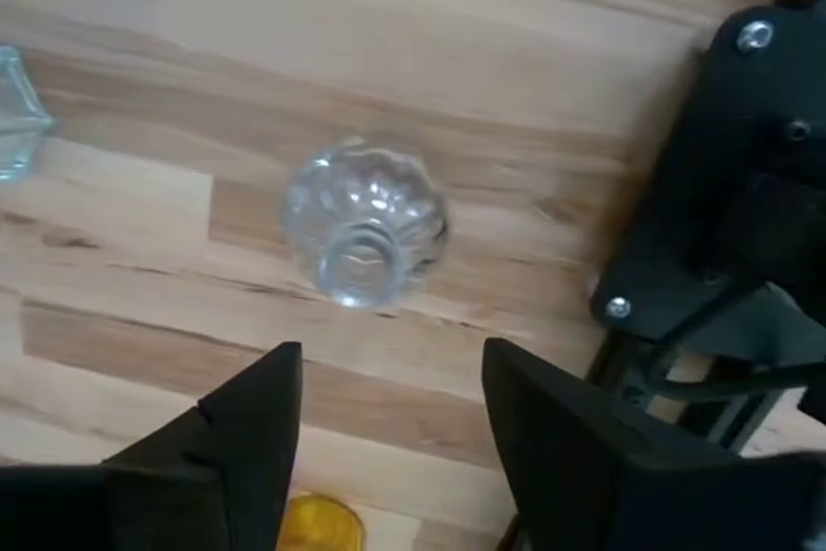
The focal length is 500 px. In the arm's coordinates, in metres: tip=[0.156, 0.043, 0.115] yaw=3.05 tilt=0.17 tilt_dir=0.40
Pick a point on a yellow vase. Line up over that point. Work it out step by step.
Yellow vase: pixel (323, 525)
Going straight down, the gripper lands at: (416, 196)
Error right in the picture: about -0.044 m
Error up in the picture: about -0.207 m
Picture right, in the arm's axes = (cos(yaw), sin(yaw)) = (cos(3.05), sin(3.05)) = (-0.996, 0.091)
Picture up, in the arm's axes = (-sin(yaw), cos(yaw)) = (-0.091, -0.996)
Move = error right * picture right + error up * picture up = -0.044 * (-0.996, 0.091) + (-0.207) * (-0.091, -0.996) = (0.063, 0.202) m
Goal = tip + move = (0.156, 0.043) + (0.063, 0.202) = (0.219, 0.245) m
Distance to move = sqrt(0.063^2 + 0.202^2) = 0.212 m
Lined up before moving (within 0.02 m)? 0.212 >= 0.02, so no
